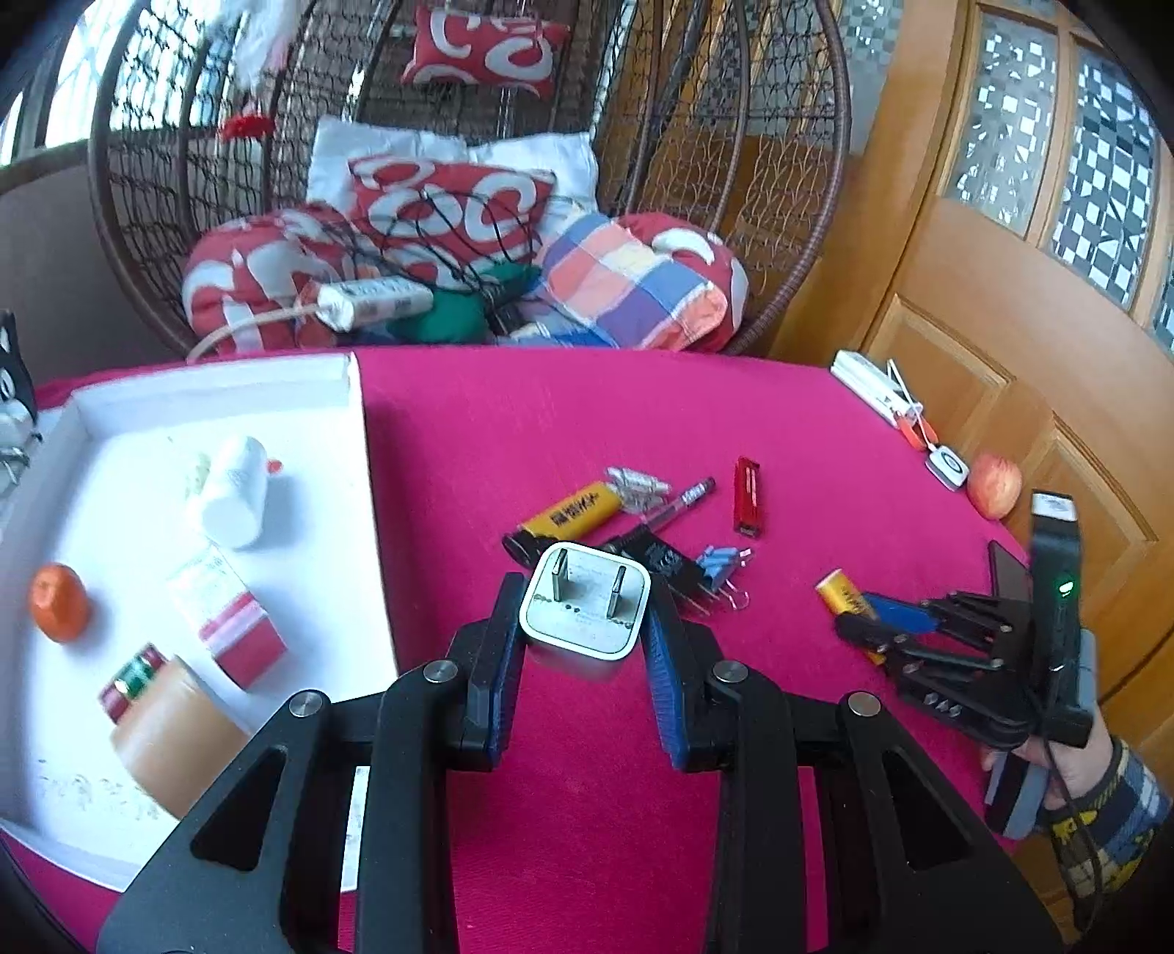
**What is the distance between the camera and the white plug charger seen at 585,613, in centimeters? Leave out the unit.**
9.8

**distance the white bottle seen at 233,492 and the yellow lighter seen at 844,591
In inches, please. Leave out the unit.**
13.5

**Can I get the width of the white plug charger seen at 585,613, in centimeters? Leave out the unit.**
2.7

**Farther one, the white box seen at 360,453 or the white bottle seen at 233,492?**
white box

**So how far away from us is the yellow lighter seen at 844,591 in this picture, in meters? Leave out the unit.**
0.241

